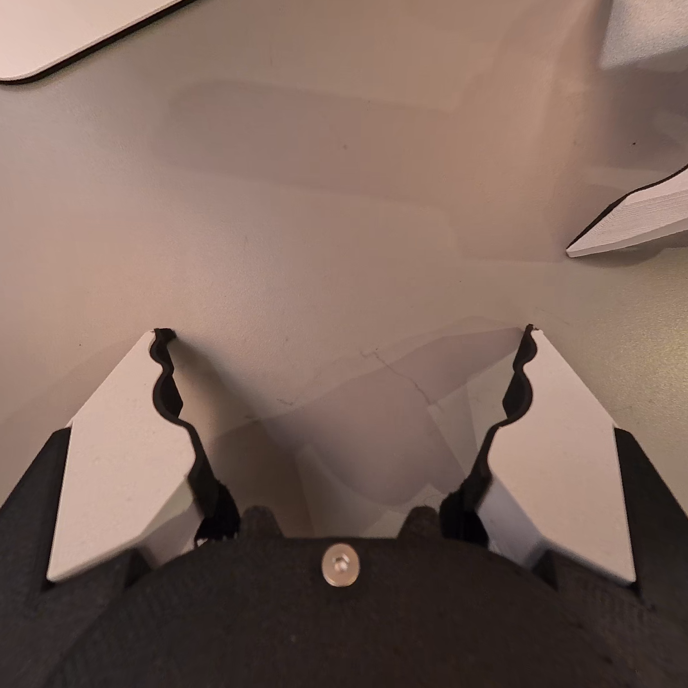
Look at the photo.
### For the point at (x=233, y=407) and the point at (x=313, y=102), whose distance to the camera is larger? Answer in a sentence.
The point at (x=313, y=102) is more distant.

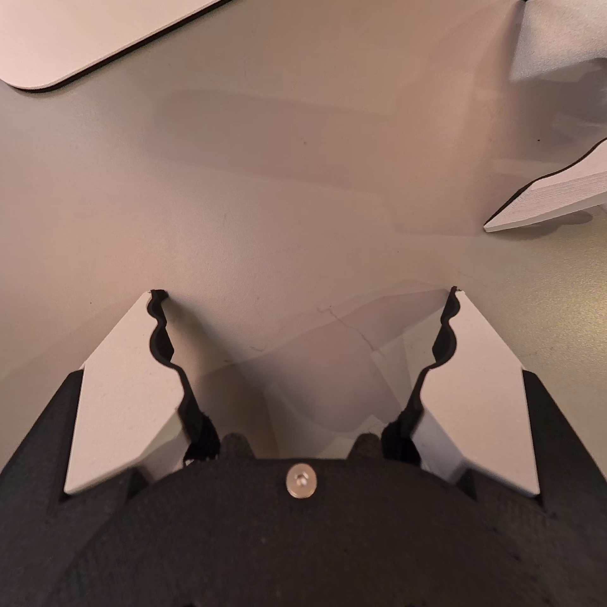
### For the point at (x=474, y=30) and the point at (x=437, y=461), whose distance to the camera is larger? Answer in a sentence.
The point at (x=474, y=30) is more distant.

